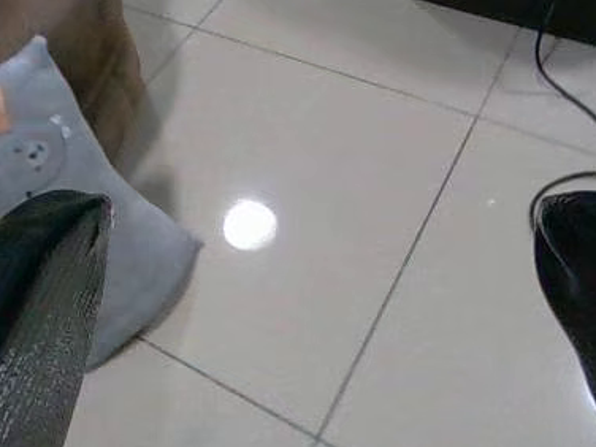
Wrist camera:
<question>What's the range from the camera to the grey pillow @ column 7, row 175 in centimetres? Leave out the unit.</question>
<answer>65</answer>
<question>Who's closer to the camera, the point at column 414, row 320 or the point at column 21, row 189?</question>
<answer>point at column 21, row 189</answer>
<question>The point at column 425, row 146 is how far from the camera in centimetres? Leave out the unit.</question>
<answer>103</answer>
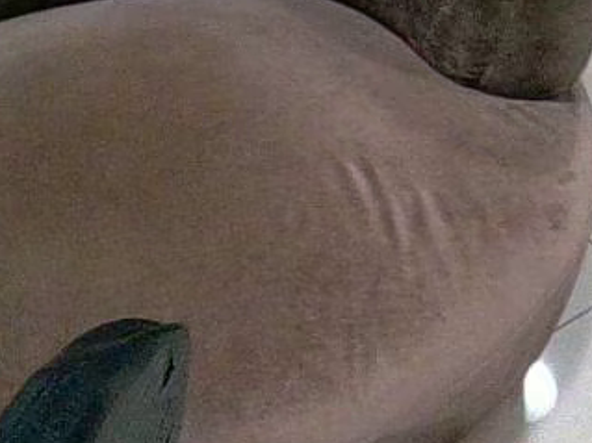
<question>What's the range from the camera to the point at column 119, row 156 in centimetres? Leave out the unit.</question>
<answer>60</answer>
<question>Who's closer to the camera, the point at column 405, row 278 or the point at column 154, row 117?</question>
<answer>point at column 405, row 278</answer>
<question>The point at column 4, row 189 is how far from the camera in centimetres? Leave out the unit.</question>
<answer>59</answer>
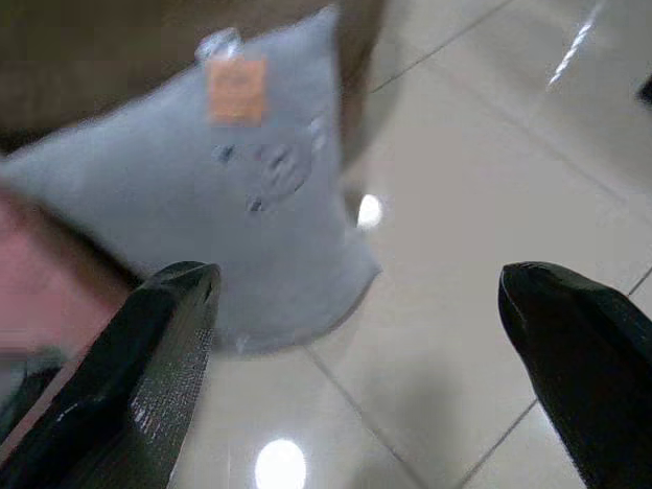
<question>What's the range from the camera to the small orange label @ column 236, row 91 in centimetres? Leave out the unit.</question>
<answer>32</answer>
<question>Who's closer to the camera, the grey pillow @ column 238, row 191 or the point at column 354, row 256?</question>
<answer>grey pillow @ column 238, row 191</answer>
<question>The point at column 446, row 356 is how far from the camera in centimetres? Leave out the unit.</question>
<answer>62</answer>
